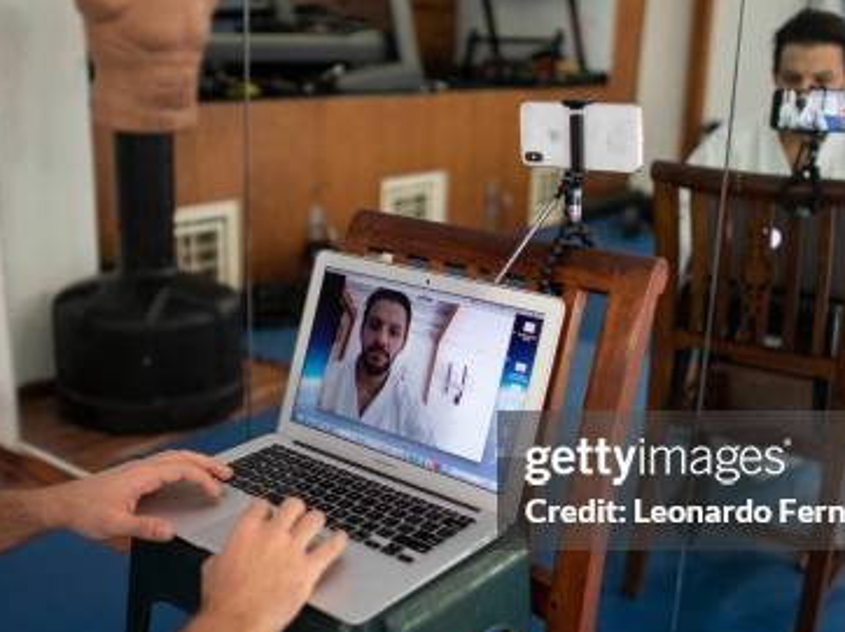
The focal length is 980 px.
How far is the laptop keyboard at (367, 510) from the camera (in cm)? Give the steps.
Opposite edges: (233, 460), (444, 542)
Physical size ≈ 25.6 cm
Apparent size = sqrt((444 - 233)^2 + (542 - 460)^2) = 226 px
Distance = focal length * physical size / apparent size = 980 * 25.6 / 226 = 111.0 cm
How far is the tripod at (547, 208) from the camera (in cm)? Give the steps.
Opposite edges: (556, 103), (499, 285)
Physical size ≈ 22.1 cm
Apparent size = sqrt((556 - 499)^2 + (285 - 103)^2) = 191 px
Distance = focal length * physical size / apparent size = 980 * 22.1 / 191 = 113.4 cm
